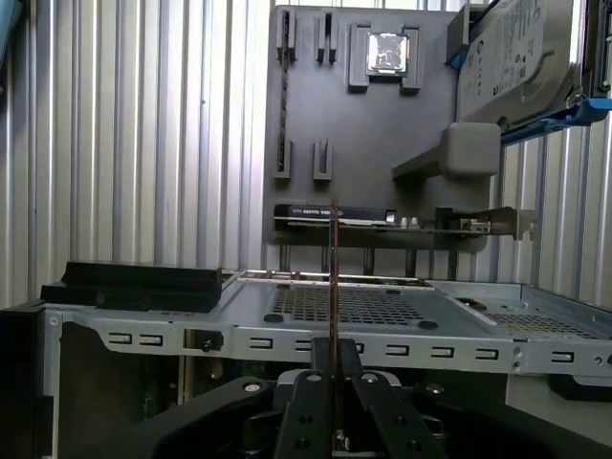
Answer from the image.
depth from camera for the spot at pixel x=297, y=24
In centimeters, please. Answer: 33
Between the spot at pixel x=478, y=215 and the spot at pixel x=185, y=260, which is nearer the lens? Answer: spot at pixel x=478, y=215
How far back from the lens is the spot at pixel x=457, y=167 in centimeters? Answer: 21
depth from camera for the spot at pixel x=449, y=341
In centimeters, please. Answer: 18
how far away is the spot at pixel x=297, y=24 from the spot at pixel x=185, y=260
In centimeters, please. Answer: 24
